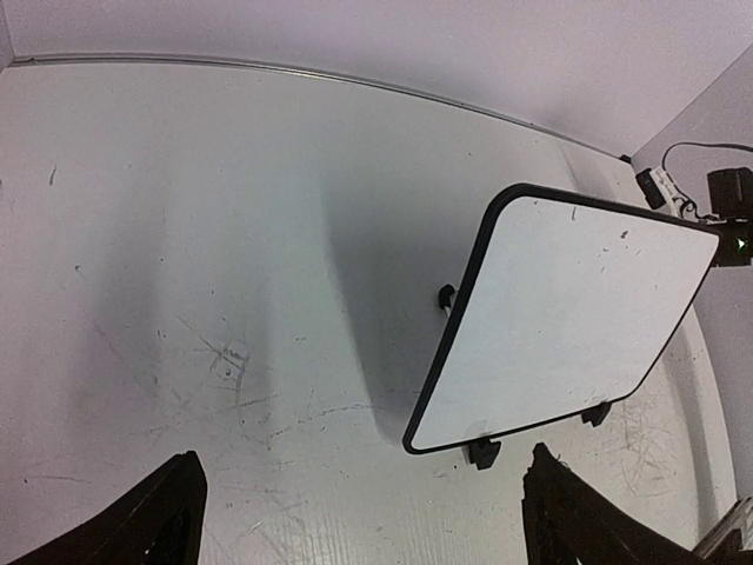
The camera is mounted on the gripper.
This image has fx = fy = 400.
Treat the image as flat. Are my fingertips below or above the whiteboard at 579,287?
below

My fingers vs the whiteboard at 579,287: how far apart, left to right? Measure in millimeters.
right 136 mm

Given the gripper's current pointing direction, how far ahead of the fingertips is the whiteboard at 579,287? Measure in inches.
5.7 in

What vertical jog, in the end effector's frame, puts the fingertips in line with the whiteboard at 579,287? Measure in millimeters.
down 20 mm

